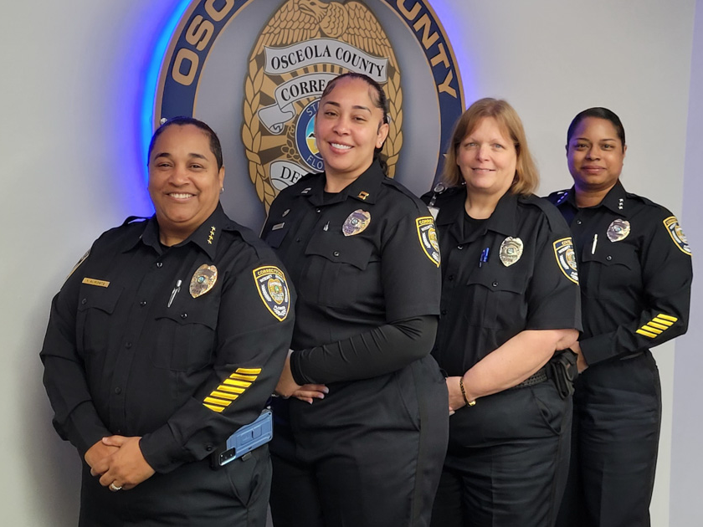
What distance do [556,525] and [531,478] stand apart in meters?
0.59

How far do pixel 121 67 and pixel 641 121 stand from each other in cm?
227

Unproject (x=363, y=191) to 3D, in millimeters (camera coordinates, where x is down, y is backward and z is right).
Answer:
(-184, -2153, 31)

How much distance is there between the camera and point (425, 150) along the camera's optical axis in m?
2.91

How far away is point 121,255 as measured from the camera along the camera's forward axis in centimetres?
197

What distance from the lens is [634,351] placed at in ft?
8.63

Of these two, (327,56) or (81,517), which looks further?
(327,56)

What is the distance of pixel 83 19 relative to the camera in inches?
84.3

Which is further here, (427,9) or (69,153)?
(427,9)

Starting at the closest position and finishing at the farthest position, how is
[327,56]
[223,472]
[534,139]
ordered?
[223,472]
[327,56]
[534,139]

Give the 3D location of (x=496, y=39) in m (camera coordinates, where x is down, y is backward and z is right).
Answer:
(-0.82, -3.10, 0.53)

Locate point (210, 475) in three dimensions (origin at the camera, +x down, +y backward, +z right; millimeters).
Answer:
(458, -1825, -304)

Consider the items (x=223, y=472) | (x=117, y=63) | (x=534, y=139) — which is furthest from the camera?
(x=534, y=139)

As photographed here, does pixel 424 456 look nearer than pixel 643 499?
Yes

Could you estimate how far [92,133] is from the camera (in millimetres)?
2179

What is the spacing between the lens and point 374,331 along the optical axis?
198cm

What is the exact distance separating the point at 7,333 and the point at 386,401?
3.02 feet

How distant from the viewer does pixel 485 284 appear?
7.55 feet

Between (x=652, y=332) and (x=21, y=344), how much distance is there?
1.83 metres

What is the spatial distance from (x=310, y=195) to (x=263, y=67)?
19.7 inches

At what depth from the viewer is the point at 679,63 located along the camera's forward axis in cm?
364

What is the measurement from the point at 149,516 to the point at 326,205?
866 millimetres

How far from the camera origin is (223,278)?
73.5 inches
